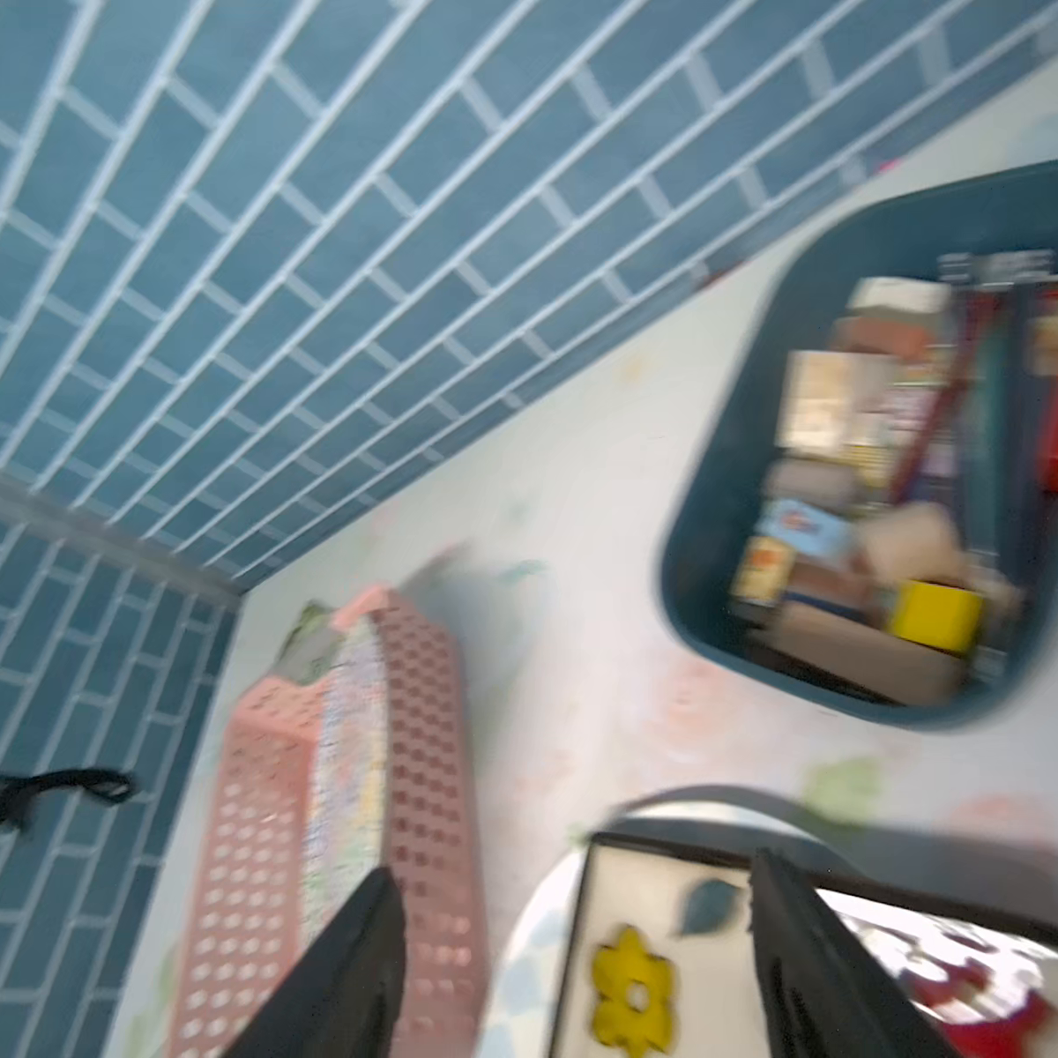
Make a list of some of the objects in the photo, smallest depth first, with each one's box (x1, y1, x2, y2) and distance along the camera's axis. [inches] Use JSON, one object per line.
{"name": "yellow block", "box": [890, 581, 982, 654], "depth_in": 9.6}
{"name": "wooden block", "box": [766, 601, 965, 706], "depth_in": 9.8}
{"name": "yellow flower", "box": [592, 926, 675, 1058], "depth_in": 10.2}
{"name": "pink plastic basket", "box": [168, 589, 488, 1058], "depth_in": 17.3}

